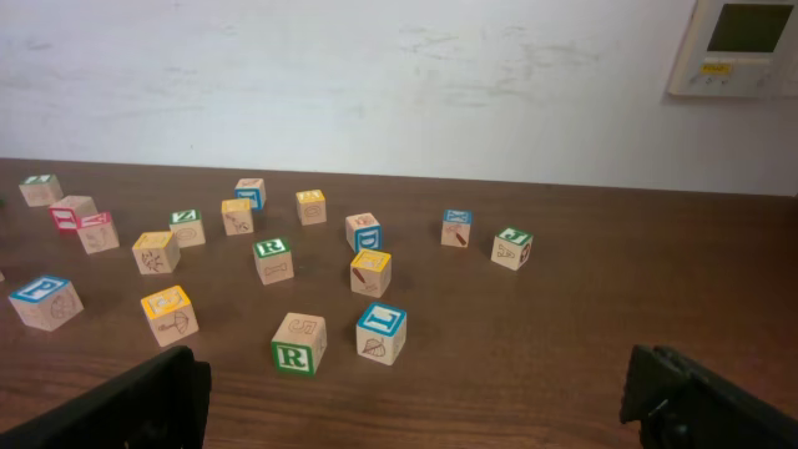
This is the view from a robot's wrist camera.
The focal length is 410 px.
Along the approach axis only, how far from the fingertips to the wooden block at pixel column 45, row 301? Tell me briefly.

About 0.192 m, forward only.

To get my fingers lined up with the wooden block at pixel column 45, row 301, which way and how far do I move sideways? Answer in a sentence.

It's 0.282 m left.

